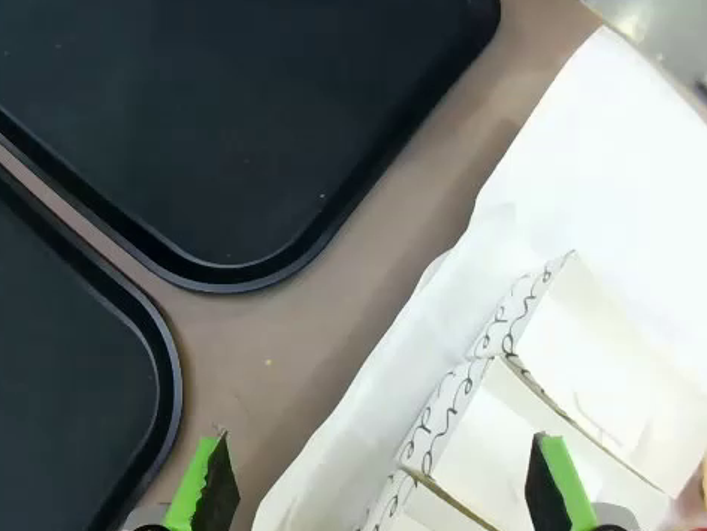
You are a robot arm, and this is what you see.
The camera sees pixel [106, 47] at a depth of 0.275m.
The camera sees pixel [94, 106] at a depth of 0.265m.
The estimated depth of pixel [567, 112] from the camera is 0.280m.
Taking depth into account, pixel [471, 96] and pixel [94, 106] are 0.210m apart.
The estimated depth of pixel [471, 96] from the camera is 0.296m.
Going straight from pixel [106, 47] to pixel [363, 97] covers 0.153m.
The depth of pixel [425, 195] is 0.278m.
Seen from the camera, pixel [419, 196] lies at a depth of 0.277m.
